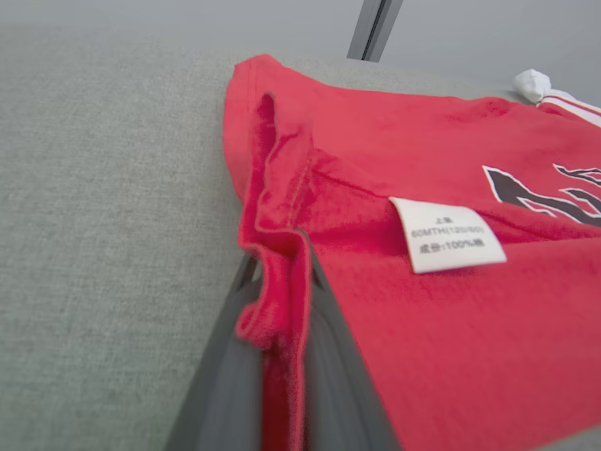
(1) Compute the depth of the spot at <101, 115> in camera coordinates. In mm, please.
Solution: Roughly 190 mm.
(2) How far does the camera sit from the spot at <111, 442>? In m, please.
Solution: Roughly 0.096 m.
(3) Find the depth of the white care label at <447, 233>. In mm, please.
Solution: Roughly 151 mm.
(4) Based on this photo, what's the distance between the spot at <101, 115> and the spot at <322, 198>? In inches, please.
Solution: Roughly 5.6 in.
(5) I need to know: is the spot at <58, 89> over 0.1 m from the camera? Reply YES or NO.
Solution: YES.
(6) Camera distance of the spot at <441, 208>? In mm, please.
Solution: Roughly 164 mm.
